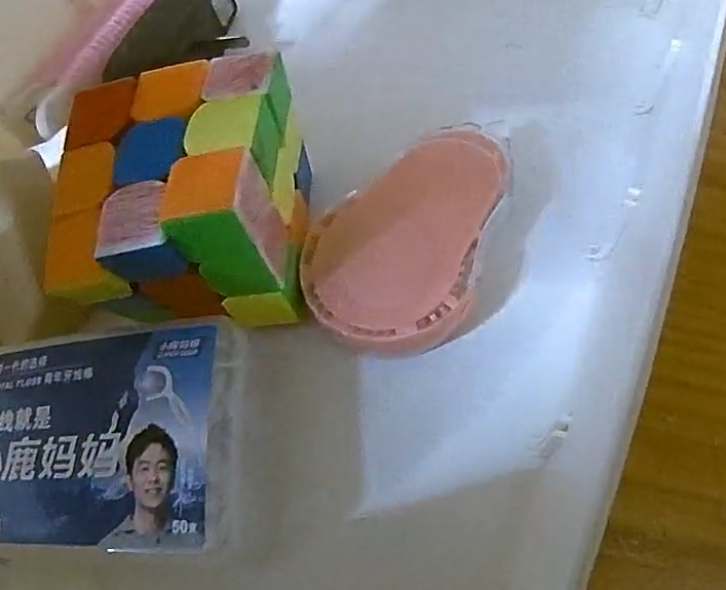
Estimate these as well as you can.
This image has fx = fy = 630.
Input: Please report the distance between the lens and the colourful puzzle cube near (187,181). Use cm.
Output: Approx. 13.5 centimeters
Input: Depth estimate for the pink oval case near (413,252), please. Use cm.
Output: Approx. 16.8 centimeters
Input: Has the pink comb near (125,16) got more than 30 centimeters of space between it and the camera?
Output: No
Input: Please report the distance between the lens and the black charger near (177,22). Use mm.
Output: Approx. 219 millimeters
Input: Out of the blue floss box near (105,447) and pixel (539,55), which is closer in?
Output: The blue floss box near (105,447)
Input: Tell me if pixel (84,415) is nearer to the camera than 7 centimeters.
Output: No
